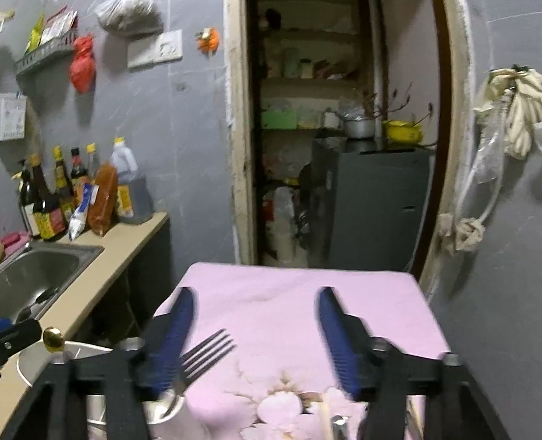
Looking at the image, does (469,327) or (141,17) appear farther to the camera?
(469,327)

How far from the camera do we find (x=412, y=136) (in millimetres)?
1106

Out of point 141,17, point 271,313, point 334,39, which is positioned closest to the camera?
point 271,313

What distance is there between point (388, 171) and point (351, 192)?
199 millimetres

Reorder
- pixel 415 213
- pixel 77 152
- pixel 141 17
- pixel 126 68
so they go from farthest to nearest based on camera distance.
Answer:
pixel 415 213, pixel 77 152, pixel 126 68, pixel 141 17

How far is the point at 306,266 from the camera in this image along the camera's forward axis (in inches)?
71.64

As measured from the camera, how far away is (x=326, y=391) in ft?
0.887

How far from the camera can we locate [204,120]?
664mm

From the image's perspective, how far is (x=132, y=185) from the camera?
0.643 metres

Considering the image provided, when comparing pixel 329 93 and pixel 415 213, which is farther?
pixel 329 93

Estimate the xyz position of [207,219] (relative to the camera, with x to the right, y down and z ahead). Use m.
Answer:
(-0.193, -0.003, 0.784)

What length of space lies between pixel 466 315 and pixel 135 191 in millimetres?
1188

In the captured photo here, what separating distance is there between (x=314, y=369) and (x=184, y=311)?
27.7 centimetres

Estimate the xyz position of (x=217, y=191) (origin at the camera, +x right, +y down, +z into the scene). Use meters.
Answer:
(-0.155, -0.082, 0.749)

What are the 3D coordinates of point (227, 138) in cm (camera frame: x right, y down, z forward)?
(-11.6, -22.5, 68.9)

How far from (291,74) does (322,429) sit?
1.979 m

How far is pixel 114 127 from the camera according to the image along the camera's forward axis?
662 mm

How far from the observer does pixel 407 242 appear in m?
1.225

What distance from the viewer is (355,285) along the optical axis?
46.5 cm

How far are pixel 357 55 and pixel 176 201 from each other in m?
1.775

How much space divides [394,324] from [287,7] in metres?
2.112

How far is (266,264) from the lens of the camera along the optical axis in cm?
184.5

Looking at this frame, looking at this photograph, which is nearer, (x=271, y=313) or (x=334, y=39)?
(x=271, y=313)
